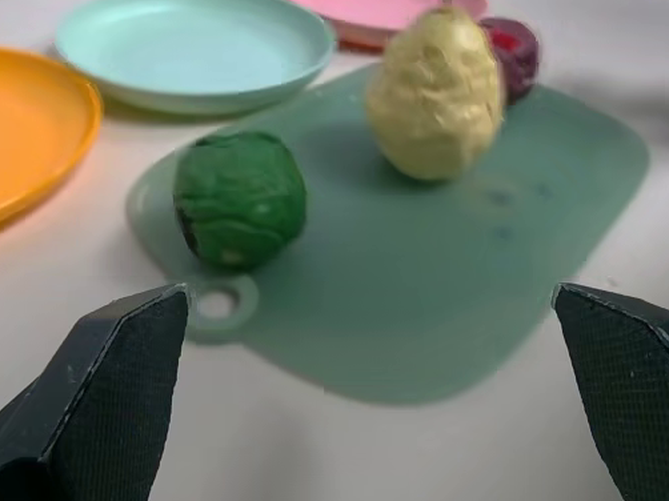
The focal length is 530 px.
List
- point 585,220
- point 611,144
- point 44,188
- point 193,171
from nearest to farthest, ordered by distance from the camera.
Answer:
point 193,171 → point 44,188 → point 585,220 → point 611,144

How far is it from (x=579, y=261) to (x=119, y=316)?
23.7 cm

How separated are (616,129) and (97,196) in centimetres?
33.4

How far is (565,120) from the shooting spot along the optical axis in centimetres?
36.5

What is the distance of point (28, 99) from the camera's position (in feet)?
1.031

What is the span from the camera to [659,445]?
0.071 meters

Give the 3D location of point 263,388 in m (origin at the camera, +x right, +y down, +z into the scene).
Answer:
(-0.026, 0.050, 0.188)

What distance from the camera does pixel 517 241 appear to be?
0.865 ft

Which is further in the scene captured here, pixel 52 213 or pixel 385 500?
pixel 52 213

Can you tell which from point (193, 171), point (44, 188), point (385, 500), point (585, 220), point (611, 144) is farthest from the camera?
point (611, 144)

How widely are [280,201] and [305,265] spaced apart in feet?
0.131

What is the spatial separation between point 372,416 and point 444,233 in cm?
11.0

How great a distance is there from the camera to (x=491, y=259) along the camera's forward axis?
0.828 ft

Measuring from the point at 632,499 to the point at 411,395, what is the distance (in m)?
0.117

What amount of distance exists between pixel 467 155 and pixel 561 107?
0.520 feet

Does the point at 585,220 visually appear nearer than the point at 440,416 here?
No

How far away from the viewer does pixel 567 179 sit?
31.0 centimetres

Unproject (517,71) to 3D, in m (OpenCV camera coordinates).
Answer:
(0.115, -0.113, 0.334)

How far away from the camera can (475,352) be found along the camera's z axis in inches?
8.27

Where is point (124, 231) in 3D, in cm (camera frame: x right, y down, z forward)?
(-9.7, -0.9, 24.1)

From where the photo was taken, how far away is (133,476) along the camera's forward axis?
0.073m

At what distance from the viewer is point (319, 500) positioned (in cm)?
16.1

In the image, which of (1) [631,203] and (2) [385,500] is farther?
(1) [631,203]
